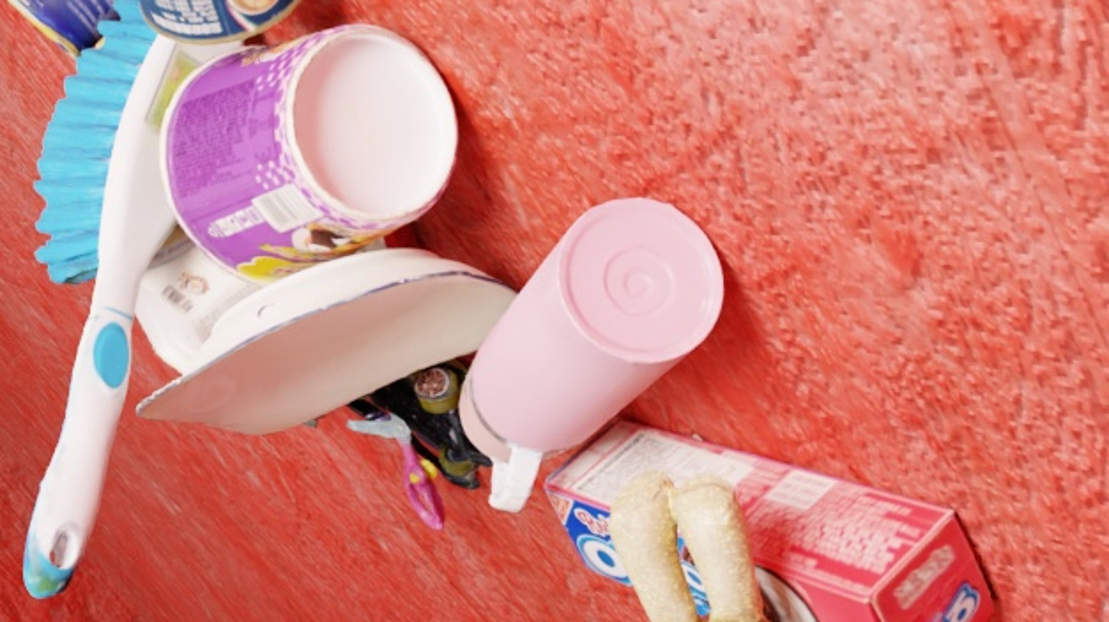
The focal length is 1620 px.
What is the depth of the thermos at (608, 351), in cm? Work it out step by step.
Edge pixels: (467, 439), (699, 227)
True span across the view ≈ 13.3 cm
Span in the image = √((699 − 467)² + (439 − 227)²) = 314 px
Distance = focal length × true span / span in the image = 1620 × 13.3 / 314 = 68.6 cm
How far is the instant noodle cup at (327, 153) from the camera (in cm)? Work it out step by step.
Edge pixels: (162, 147), (457, 147)
True span across the view ≈ 12.7 cm
Span in the image = 457 − 162 = 295 px
Distance = focal length × true span / span in the image = 1620 × 12.7 / 295 = 69.7 cm
